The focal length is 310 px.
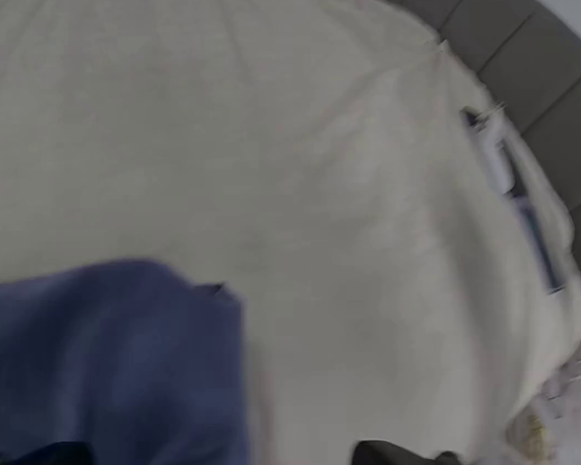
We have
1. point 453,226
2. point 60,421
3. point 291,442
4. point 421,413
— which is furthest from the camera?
point 453,226

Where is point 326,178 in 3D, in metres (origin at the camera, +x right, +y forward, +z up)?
(0.027, 0.231, 0.040)

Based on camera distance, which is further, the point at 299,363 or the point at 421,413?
the point at 421,413

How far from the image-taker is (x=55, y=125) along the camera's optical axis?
0.161 m

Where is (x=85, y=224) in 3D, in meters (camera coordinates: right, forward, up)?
(-0.106, 0.140, 0.009)

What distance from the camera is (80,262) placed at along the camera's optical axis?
13.0 cm

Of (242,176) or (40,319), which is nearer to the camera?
(40,319)

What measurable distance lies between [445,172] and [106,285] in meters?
0.338

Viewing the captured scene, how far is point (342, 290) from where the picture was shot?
0.190 m

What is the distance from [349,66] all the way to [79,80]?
0.288 metres

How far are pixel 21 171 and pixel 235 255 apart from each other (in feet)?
0.459

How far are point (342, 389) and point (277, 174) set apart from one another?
0.142 meters

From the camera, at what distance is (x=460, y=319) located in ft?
0.758

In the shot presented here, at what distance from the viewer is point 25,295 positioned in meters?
0.106

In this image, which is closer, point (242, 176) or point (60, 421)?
point (60, 421)

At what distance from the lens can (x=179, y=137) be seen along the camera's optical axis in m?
0.195

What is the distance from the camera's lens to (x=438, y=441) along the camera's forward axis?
17.3 centimetres

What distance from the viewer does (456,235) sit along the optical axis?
279mm

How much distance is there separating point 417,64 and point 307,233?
17.91 inches

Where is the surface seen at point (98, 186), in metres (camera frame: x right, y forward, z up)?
(-0.106, 0.154, 0.031)

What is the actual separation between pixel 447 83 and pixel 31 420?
66.8cm

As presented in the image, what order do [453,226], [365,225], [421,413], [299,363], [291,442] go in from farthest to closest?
[453,226] > [365,225] > [421,413] > [299,363] > [291,442]

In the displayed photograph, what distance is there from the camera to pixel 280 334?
159mm
